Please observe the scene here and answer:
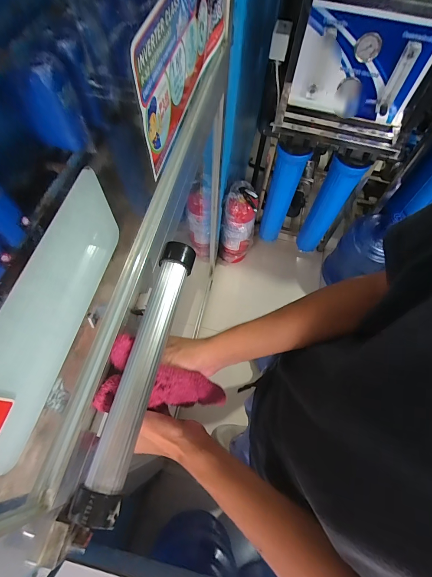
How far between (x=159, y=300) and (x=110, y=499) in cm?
19.6

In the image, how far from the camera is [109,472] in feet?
0.89

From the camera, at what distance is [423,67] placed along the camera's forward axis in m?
0.82

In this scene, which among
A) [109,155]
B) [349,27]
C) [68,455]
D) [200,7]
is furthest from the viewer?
[109,155]

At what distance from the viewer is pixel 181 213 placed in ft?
4.22

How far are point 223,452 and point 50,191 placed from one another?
152.4cm

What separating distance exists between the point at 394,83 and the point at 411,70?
0.140 ft

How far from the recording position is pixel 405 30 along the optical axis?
75.7 cm

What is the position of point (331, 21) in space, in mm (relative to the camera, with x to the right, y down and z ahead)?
(304, -702, 788)

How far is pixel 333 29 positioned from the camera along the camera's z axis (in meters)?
0.80

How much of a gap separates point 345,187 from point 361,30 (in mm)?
435

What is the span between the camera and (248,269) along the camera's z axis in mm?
1532

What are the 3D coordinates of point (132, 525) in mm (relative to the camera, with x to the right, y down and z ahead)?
(-301, 855, 1081)

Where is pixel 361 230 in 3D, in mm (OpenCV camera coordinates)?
(606, -242, 1253)

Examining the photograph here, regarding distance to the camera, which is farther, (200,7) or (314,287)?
(314,287)

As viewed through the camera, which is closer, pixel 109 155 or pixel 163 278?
pixel 163 278

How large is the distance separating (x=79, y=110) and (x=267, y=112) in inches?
36.76

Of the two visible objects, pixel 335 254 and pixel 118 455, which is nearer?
pixel 118 455

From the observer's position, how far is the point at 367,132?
0.96m

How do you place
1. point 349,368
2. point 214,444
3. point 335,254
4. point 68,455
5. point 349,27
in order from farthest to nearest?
point 335,254 > point 349,27 > point 214,444 > point 68,455 > point 349,368

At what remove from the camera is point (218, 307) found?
4.701ft

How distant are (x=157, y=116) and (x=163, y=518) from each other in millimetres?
1324

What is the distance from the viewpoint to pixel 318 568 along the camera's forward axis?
27.6cm
